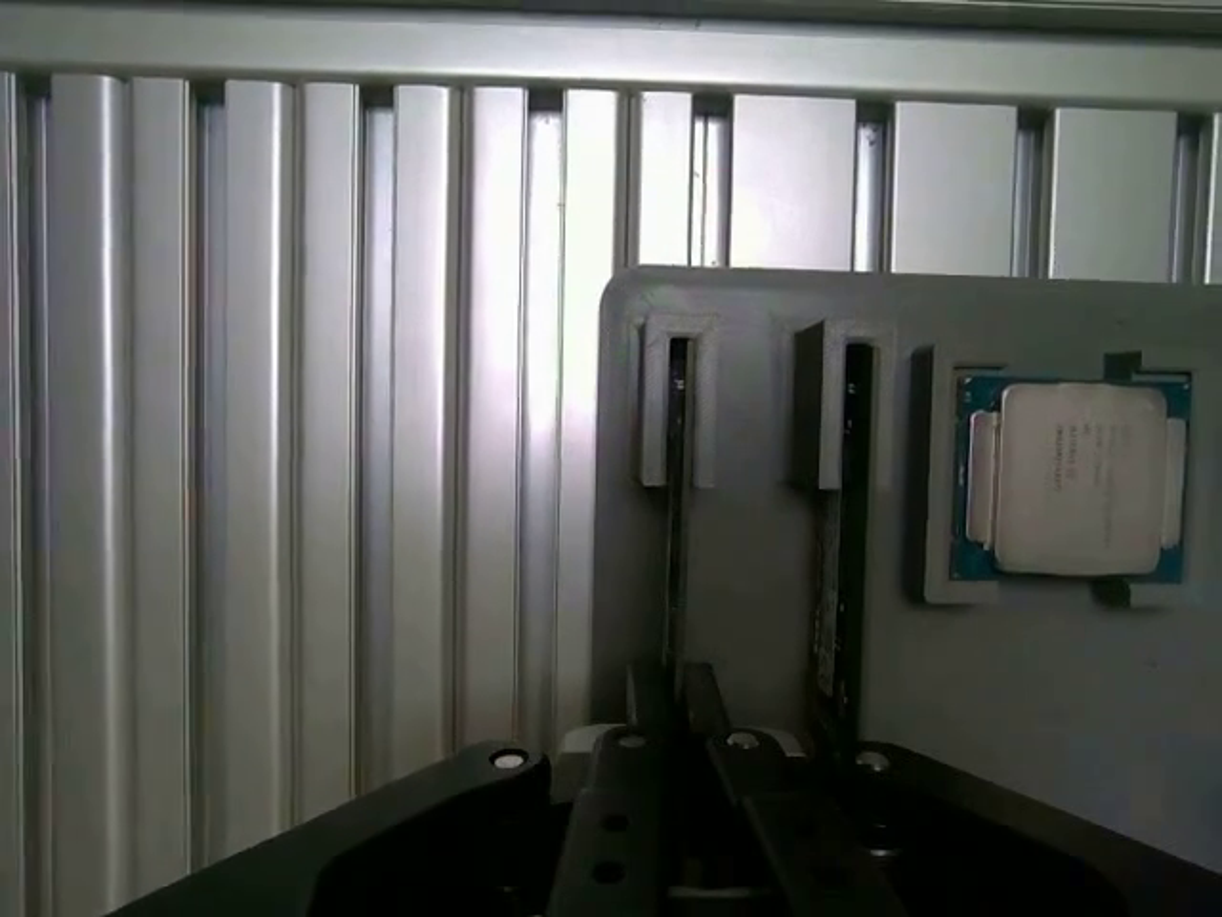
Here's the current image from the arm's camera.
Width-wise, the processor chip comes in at 2 in.
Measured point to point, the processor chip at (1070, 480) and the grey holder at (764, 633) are 3 in apart.
